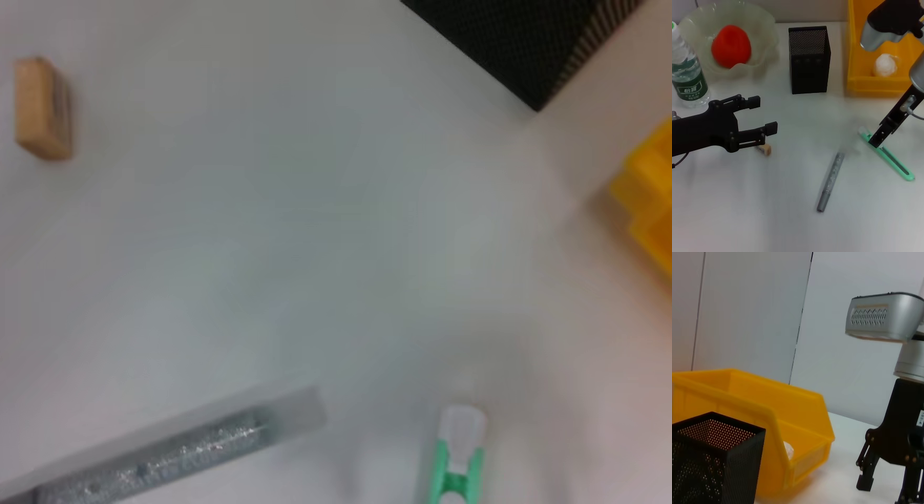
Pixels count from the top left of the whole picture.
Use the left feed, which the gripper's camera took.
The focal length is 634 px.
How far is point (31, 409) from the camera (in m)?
0.228
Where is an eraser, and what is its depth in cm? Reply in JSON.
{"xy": [45, 108], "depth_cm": 22.5}
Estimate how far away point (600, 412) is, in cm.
21.3
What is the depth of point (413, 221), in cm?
23.0
